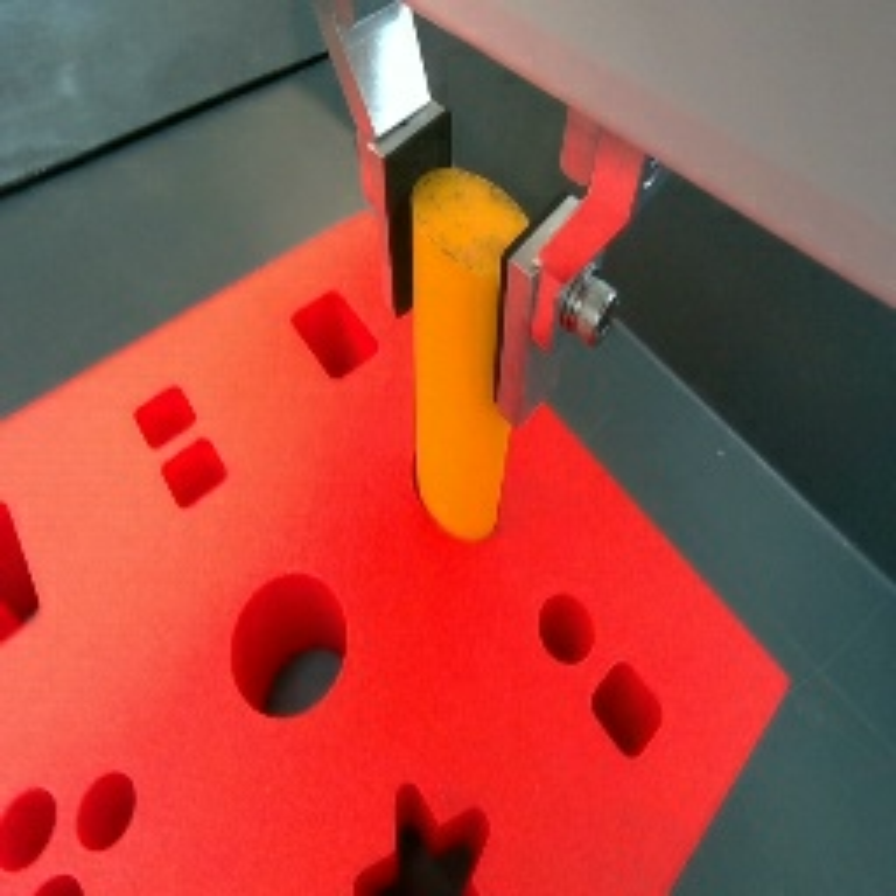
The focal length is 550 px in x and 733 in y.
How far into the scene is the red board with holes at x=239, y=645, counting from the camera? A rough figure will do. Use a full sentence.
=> From where the picture was taken, the red board with holes at x=239, y=645 is about 175 mm away.
